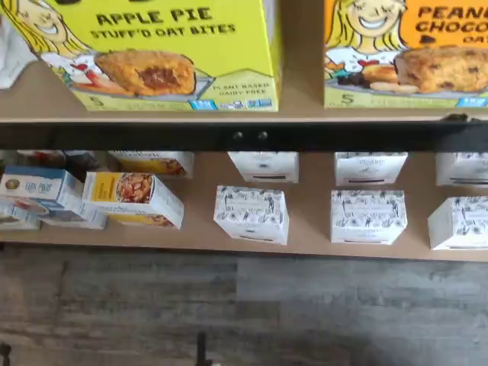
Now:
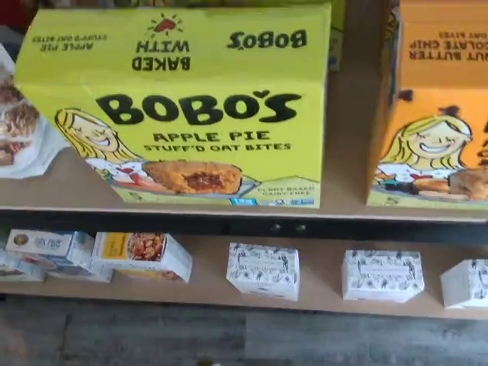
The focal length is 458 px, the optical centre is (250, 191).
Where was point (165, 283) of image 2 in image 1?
[157, 229]
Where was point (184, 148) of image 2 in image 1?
[130, 33]
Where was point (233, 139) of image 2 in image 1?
[176, 19]
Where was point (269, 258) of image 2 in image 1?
[255, 199]
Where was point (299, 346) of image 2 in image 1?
[288, 289]
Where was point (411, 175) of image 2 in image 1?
[358, 62]
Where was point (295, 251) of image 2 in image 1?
[281, 192]
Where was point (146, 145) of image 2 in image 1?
[92, 31]
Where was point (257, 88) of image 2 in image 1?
out of view
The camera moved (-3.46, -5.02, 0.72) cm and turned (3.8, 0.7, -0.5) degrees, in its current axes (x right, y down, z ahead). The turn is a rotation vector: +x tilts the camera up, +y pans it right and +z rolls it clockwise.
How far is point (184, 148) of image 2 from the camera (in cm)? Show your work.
Match in image 1: (130, 33)
Lens distortion: small
Without the rotation = (130, 33) rotated by (-3.8, -0.7, 0.5) degrees = (128, 65)
Disparity in y = 65 - 148 = -83 px
Pixels from centre = 65 - 191 = -126 px
Depth = (focal length * move down - pixels from centre * move ahead) / disparity = (458 * (-5.02) - (-126) * 0.72) / (-83) = (-2299.16 - (-90.72)) / (-83) = -2208.44 / (-83) = 26.6 cm
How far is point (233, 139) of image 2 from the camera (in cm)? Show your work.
Match in image 1: (176, 19)
Lens distortion: small
Without the rotation = (176, 19) rotated by (-3.8, -0.7, 0.5) degrees = (173, 52)
Disparity in y = 52 - 139 = -87 px
Pixels from centre = 52 - 191 = -139 px
Depth = (focal length * move down - pixels from centre * move ahead) / disparity = (458 * (-5.02) - (-139) * 0.72) / (-87) = (-2299.16 - (-100.08)) / (-87) = -2199.08 / (-87) = 25.3 cm
